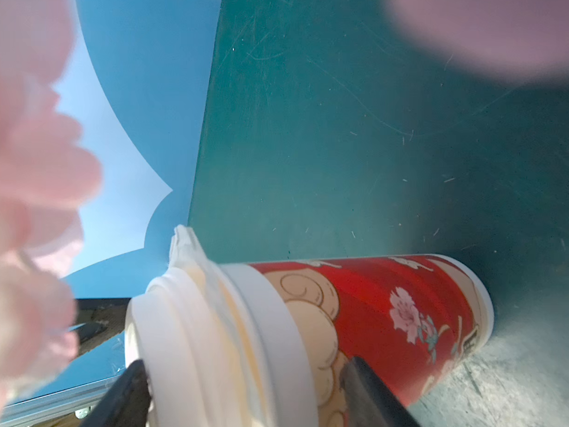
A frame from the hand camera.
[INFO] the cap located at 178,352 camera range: 8.4cm
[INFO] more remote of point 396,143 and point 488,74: Point 396,143
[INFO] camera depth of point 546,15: 18.1cm
